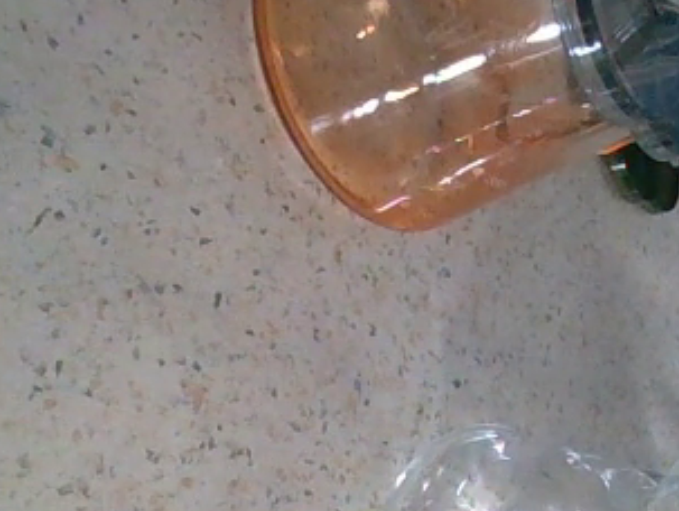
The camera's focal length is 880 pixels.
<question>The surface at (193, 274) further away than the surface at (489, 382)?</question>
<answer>Nope.</answer>
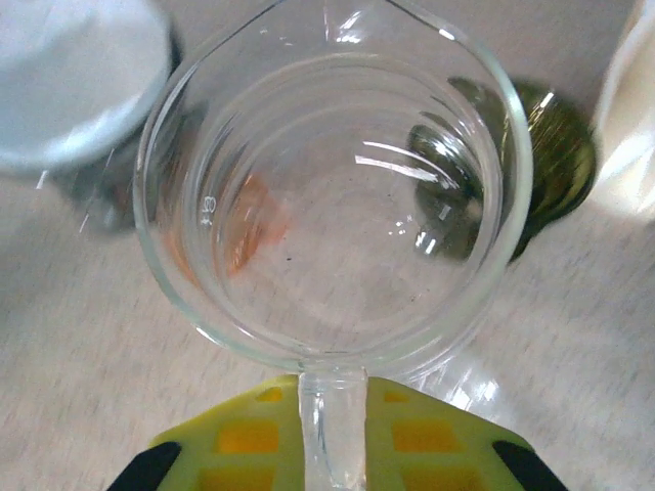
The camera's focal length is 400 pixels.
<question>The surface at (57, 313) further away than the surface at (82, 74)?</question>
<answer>Yep.</answer>
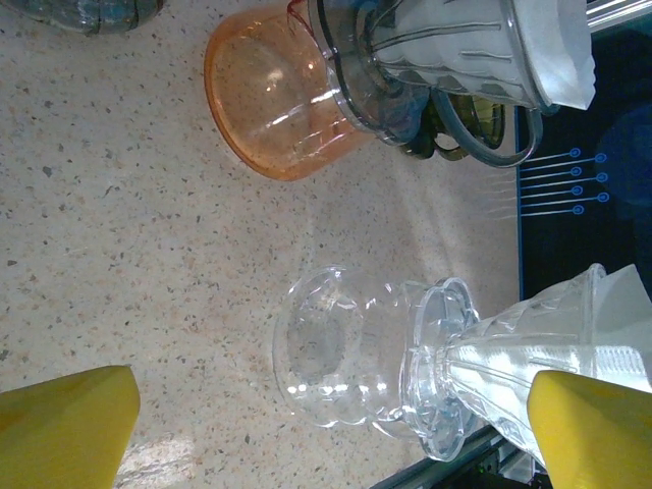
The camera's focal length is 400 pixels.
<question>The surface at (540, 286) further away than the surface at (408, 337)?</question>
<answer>Yep.</answer>
